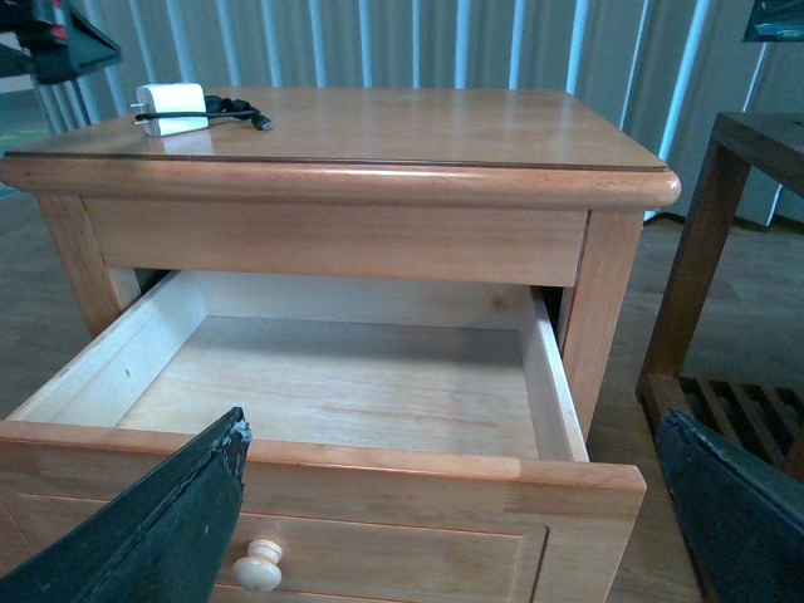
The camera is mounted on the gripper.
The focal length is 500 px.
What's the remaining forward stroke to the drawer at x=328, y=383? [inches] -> 11.0 in
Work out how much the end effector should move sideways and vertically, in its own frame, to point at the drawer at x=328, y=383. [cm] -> 7.5 cm to the left, then 21.5 cm down
